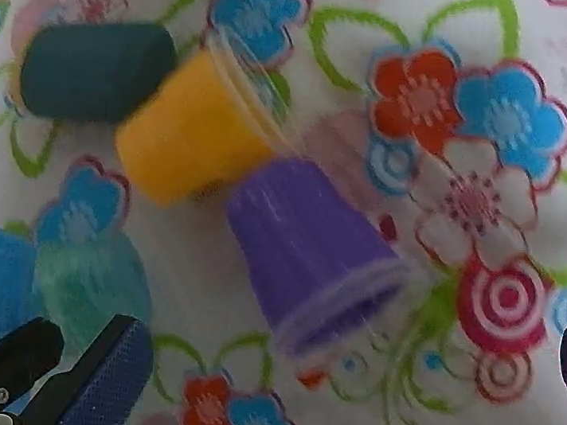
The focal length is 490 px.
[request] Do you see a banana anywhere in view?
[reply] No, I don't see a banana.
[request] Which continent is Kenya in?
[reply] Kenya is in Africa.
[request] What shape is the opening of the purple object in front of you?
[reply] Round
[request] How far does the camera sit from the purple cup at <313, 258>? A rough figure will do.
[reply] 190 millimeters
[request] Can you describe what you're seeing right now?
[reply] I see several brightly coloured plastic cups lying on a white fabric with a colourful flower print, with part of a gripper at the edge.
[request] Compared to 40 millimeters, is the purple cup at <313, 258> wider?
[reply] Yes
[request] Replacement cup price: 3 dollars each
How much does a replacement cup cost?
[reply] 3 dollars
